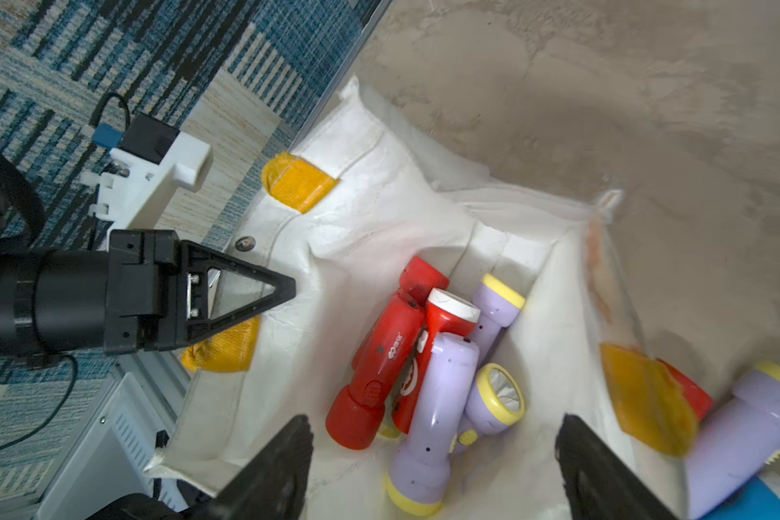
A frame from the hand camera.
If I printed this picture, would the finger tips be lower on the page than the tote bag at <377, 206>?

Yes.

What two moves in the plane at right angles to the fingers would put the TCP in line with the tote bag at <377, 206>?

Depth aside, aligning with the tote bag at <377, 206> needs a move of 1.8 in left and 0.4 in up.

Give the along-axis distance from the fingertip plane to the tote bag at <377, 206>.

Along where the gripper points, the separation between its tips and the tote bag at <377, 206> is 6.6 in.

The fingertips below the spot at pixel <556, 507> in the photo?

No.

